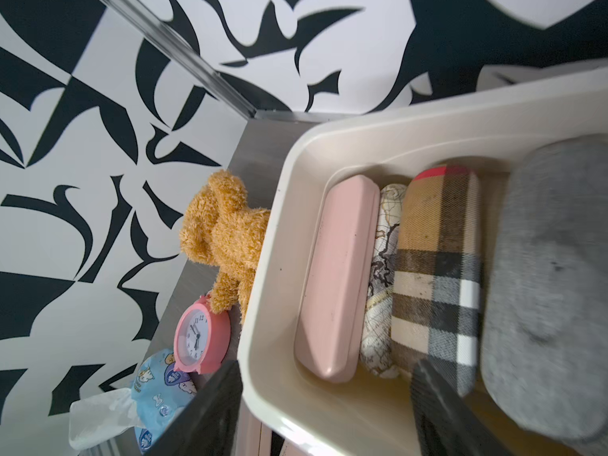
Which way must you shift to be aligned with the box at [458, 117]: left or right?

right

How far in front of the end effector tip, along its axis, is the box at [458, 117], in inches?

5.3

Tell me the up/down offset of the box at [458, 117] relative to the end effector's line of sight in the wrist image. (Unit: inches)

2.5 up

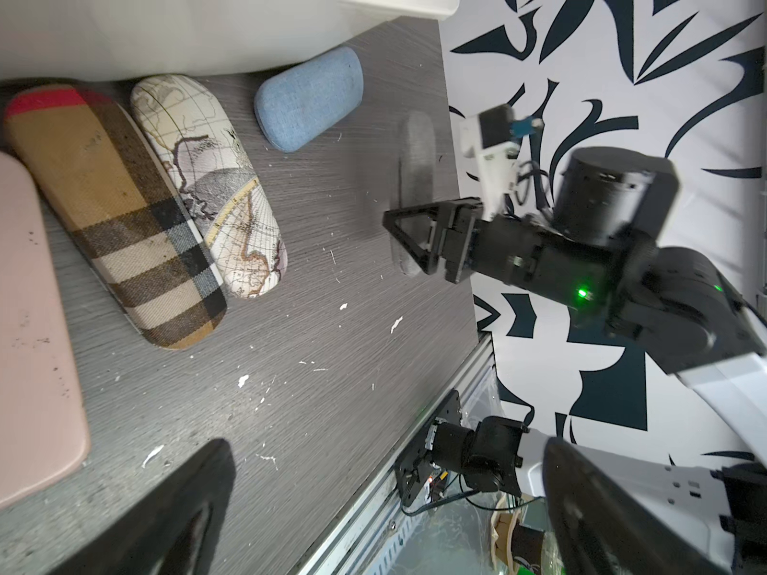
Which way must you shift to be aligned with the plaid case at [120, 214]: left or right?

left

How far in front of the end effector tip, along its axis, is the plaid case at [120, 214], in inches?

4.6

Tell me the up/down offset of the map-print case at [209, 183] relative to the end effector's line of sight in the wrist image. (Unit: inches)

1.6 up

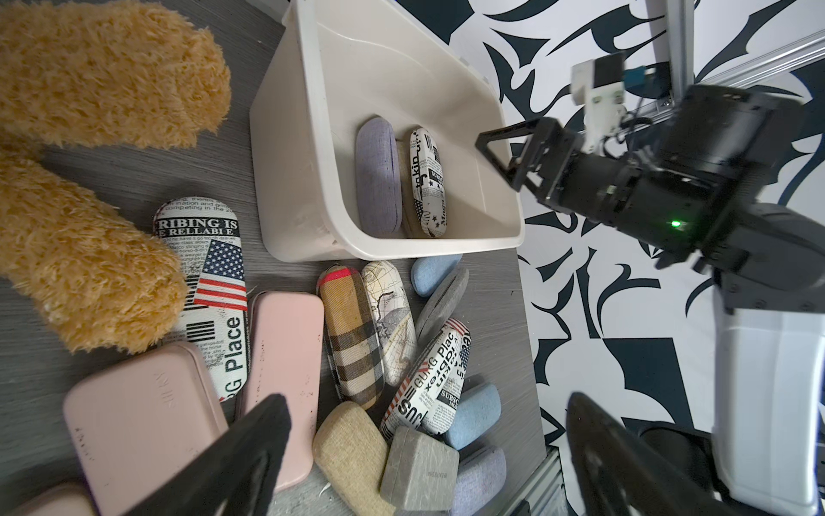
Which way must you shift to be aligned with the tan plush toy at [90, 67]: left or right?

left

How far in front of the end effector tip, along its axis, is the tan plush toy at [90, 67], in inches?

4.2

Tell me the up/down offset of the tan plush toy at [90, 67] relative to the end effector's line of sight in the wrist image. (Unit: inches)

3.9 up

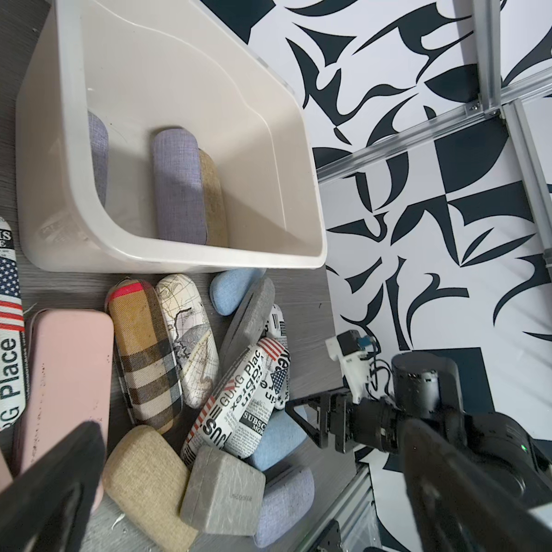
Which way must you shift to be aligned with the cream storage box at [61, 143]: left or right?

left

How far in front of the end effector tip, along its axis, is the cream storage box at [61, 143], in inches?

4.6

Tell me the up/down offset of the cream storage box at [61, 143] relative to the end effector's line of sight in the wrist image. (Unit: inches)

2.7 up

